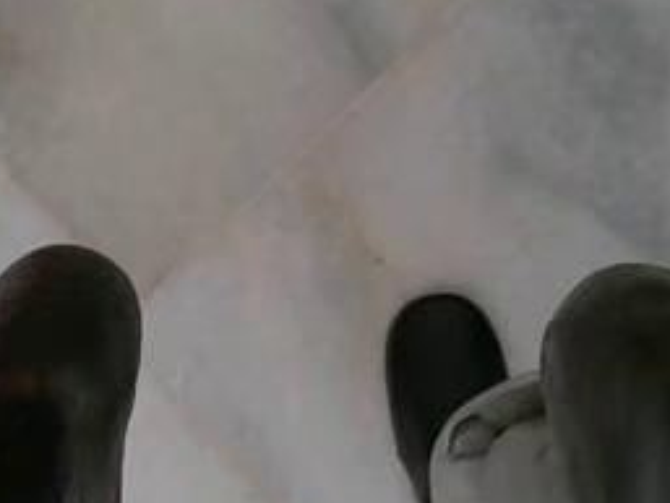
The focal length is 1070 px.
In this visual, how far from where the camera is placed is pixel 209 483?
650mm

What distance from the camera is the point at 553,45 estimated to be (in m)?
0.651

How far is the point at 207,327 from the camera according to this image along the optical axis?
2.141 feet

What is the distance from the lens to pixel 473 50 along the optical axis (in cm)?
65.3

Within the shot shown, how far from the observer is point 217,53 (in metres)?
0.656

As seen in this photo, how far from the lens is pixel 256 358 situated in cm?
65.1

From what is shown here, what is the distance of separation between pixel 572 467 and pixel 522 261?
558 mm

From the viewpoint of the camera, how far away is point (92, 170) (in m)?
0.657

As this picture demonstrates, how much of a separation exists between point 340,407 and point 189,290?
0.117 metres

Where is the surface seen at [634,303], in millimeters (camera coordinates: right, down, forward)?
(26, 4, 93)

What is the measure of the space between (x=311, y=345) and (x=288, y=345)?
14 millimetres

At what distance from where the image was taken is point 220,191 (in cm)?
65.5

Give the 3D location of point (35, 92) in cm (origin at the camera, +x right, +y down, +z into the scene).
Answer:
(-18.8, -10.0, 65.9)

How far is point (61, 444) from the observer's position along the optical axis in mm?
71

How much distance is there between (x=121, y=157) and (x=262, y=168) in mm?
88

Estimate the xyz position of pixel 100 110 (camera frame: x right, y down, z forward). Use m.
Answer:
(-0.146, -0.088, 0.658)

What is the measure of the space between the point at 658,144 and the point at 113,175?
0.330 m
